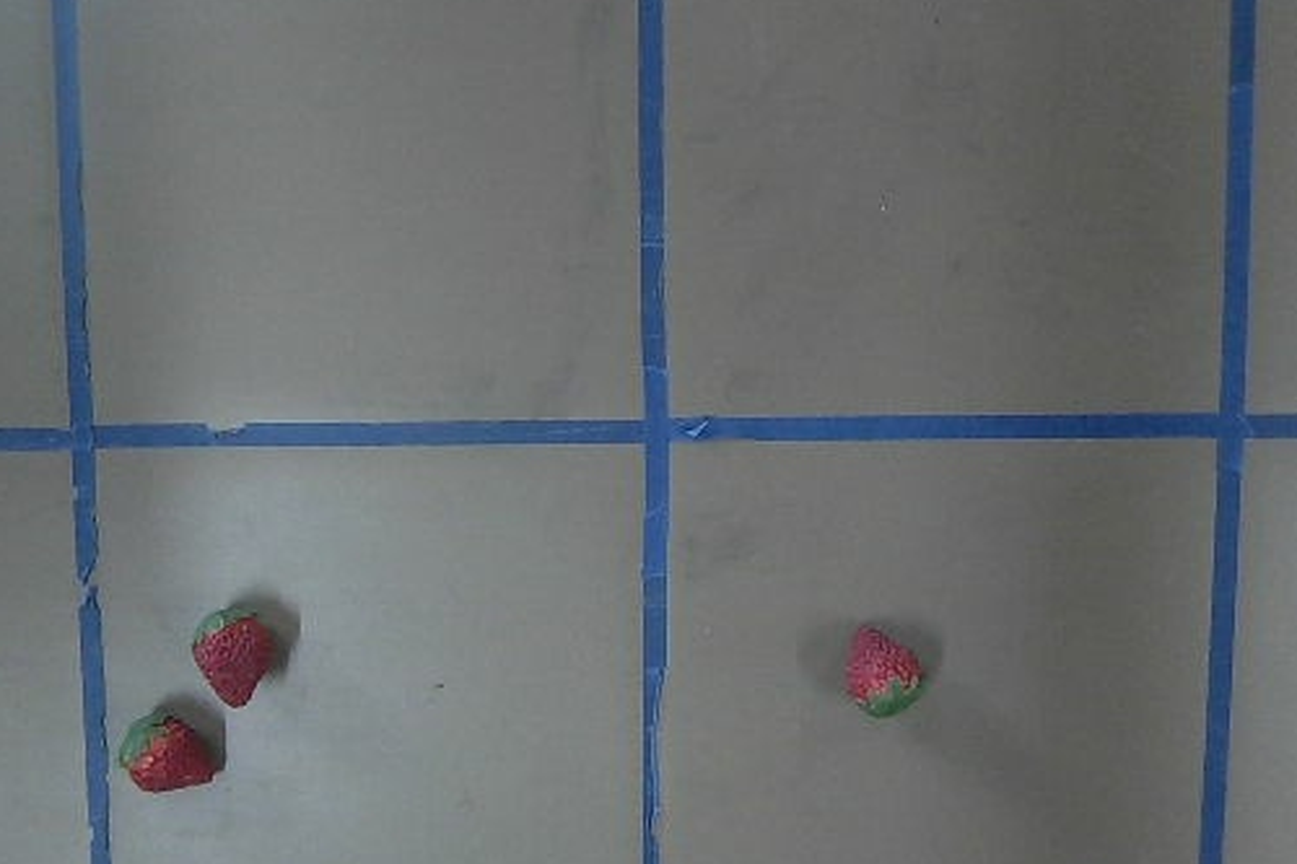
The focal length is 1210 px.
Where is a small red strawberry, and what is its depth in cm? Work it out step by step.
Position in the image: (232, 642)
Endpoints: (206, 677), (264, 629)
Apparent size = √((264 − 206)² + (677 − 629)²) = 75 px
True size ≈ 2.9 cm
Depth = focal length × true size / apparent size = 1210 × 2.9 / 75 = 46.8 cm
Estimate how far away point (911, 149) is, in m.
0.486
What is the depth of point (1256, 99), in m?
0.479
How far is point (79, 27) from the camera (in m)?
0.491
